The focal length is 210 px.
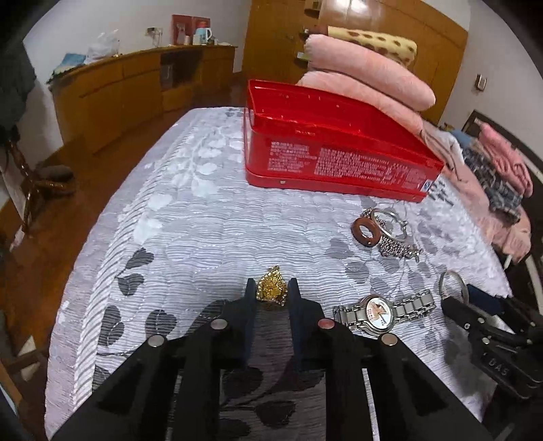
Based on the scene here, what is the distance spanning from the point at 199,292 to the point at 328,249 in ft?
0.328

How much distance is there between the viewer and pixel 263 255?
146mm

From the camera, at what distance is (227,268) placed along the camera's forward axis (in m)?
0.134

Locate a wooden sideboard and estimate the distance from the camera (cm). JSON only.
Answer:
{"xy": [136, 85], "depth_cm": 97.3}

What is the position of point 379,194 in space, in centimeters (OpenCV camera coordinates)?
(12.5, -4.2, 21.7)

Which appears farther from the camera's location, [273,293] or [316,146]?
[316,146]

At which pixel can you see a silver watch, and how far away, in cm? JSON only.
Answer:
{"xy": [380, 310], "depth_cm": 12.0}

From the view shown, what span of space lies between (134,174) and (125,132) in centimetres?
146.7

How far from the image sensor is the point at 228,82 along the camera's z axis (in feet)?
7.123

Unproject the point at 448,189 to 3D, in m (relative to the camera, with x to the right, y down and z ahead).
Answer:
(0.362, -0.085, 0.306)

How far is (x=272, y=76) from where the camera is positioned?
2.958 meters

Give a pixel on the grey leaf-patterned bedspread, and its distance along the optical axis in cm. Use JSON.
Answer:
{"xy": [204, 221], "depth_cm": 15.7}

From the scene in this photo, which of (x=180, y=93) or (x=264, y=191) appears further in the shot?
(x=180, y=93)

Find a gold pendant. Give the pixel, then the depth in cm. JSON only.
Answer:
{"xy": [270, 287], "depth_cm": 12.4}

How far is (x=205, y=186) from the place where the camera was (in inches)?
7.28

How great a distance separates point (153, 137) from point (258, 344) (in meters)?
1.492

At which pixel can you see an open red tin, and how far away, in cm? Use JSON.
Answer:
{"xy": [333, 149], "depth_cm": 16.9}

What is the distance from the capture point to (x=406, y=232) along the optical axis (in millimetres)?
191

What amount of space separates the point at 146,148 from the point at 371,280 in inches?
54.72

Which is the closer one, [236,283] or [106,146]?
[236,283]

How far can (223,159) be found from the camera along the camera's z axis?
0.712 ft

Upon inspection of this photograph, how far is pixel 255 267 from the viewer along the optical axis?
138 millimetres
